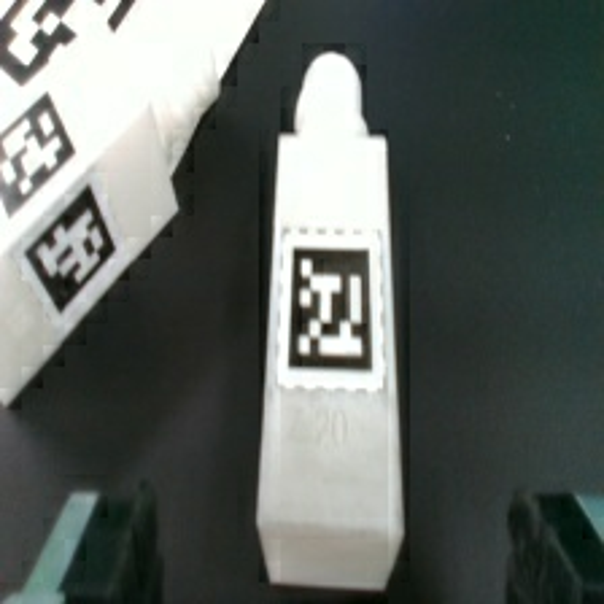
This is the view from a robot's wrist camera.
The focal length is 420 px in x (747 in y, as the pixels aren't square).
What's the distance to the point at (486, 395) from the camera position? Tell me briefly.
Its depth is about 12.9 centimetres.
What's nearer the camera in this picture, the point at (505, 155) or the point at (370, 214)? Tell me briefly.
The point at (370, 214) is nearer the lens.
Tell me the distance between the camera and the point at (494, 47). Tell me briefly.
Somewhere near 17.3 centimetres.
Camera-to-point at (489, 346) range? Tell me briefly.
Looks like 13.3 centimetres.
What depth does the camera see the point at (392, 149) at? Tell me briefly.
I'd say 15.8 centimetres.
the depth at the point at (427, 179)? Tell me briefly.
I'd say 15.3 centimetres.
